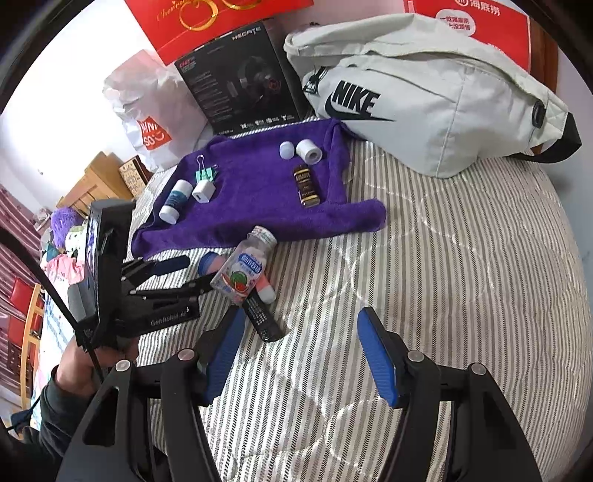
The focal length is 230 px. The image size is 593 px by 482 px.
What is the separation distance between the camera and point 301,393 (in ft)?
0.582

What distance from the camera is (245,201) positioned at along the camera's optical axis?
1.052 ft

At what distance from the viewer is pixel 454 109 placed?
0.155 meters

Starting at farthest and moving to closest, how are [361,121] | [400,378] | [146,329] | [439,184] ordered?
[361,121] → [439,184] → [146,329] → [400,378]

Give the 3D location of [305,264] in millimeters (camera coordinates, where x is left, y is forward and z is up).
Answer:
(-4, 246, -13)

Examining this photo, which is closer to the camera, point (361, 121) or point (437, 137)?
point (437, 137)

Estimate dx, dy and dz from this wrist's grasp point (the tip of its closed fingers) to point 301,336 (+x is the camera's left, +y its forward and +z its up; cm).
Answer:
(0.2, 7.7, -4.3)

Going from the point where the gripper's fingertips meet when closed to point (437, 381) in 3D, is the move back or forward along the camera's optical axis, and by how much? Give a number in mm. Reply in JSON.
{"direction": "back", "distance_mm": 75}

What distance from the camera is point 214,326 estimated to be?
9.30 inches

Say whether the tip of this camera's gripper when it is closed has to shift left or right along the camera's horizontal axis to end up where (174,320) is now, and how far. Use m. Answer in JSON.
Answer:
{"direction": "left", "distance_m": 0.110}

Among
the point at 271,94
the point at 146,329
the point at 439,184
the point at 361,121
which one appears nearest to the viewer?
the point at 146,329

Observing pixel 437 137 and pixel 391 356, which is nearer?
pixel 391 356

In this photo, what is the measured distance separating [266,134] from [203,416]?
1.389ft

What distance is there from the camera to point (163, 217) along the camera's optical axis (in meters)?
0.338

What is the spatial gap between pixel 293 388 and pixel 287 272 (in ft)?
0.399

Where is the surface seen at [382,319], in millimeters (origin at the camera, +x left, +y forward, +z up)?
(-74, 193, -61)

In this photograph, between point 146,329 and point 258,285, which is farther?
point 258,285

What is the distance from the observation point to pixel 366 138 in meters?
0.303

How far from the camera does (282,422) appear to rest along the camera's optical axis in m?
0.166

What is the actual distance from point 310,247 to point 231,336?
0.177 metres

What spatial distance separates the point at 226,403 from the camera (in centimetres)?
18.7

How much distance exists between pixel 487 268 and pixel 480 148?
141 millimetres

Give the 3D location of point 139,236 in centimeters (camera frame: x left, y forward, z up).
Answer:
(27.4, 31.6, 2.7)

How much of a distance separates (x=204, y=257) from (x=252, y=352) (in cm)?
13.1

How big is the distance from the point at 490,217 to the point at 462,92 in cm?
14.9

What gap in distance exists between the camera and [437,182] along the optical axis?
25.1 cm

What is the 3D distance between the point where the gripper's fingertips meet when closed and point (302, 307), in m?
0.094
